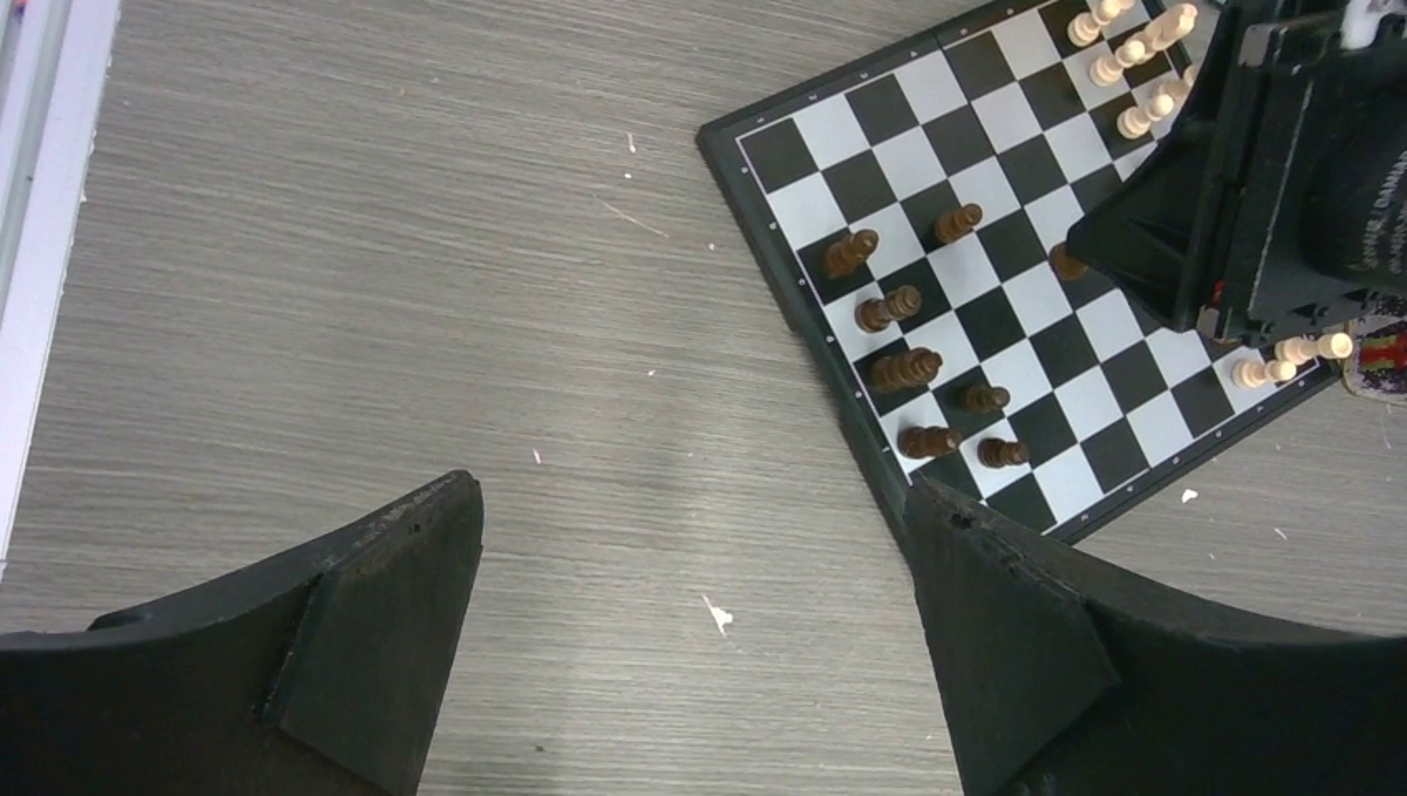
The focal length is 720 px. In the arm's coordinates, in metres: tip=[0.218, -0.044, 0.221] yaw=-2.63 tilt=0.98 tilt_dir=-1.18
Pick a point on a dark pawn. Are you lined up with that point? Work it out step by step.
Dark pawn: pixel (881, 310)
Going straight down, the gripper lands at: (623, 479)
Offset right in the picture ≈ 0.117 m
Offset up in the picture ≈ 0.079 m
Picture right, in the arm's axes = (cos(yaw), sin(yaw)) = (cos(-2.63), sin(-2.63)) = (-0.872, -0.490)
Picture up, in the arm's axes = (-sin(yaw), cos(yaw)) = (0.490, -0.872)
Move = offset right · picture right + offset up · picture up = 0.117 · (-0.872, -0.490) + 0.079 · (0.490, -0.872) = (-0.063, -0.126) m
Target = tip + move = (0.218, -0.044) + (-0.063, -0.126) = (0.155, -0.170) m
Length of the move = √((-0.063)² + (-0.126)²) = 0.141 m
Lined up (within 0.02 m)? 0.141 ≥ 0.02, so no
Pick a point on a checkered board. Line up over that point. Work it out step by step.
Checkered board: pixel (959, 120)
Going straight down, the gripper lands at: (623, 479)
Offset right in the picture ≈ 0.176 m
Offset up in the picture ≈ 0.189 m
Picture right, in the arm's axes = (cos(yaw), sin(yaw)) = (cos(-2.63), sin(-2.63)) = (-0.872, -0.490)
Picture up, in the arm's axes = (-sin(yaw), cos(yaw)) = (0.490, -0.872)
Move = offset right · picture right + offset up · picture up = 0.176 · (-0.872, -0.490) + 0.189 · (0.490, -0.872) = (-0.061, -0.251) m
Target = tip + move = (0.218, -0.044) + (-0.061, -0.251) = (0.157, -0.295) m
Length of the move = √((-0.061)² + (-0.251)²) = 0.258 m
Already lined up (within 0.02 m)? 0.258 ≥ 0.02, so no
